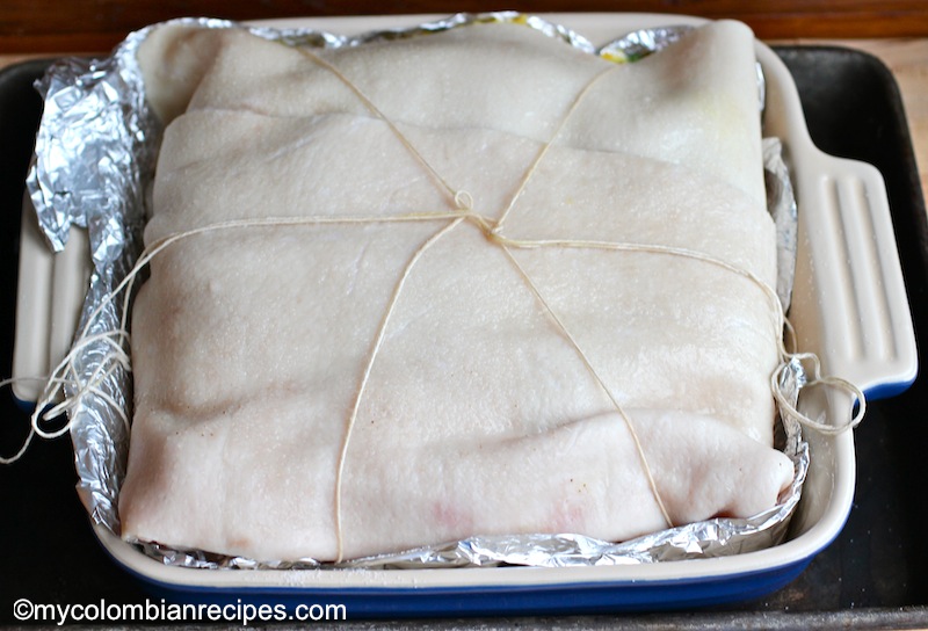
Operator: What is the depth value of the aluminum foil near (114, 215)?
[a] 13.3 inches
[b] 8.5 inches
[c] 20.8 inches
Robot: c
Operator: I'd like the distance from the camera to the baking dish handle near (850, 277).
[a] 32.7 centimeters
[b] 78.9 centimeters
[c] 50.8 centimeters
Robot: c
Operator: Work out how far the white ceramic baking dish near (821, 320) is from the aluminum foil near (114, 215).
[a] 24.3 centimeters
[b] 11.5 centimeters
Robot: a
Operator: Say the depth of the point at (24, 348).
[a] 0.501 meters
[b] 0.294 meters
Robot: a
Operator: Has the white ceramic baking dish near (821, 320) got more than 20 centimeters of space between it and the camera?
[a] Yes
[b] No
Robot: a
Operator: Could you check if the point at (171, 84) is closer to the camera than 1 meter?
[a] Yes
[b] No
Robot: a
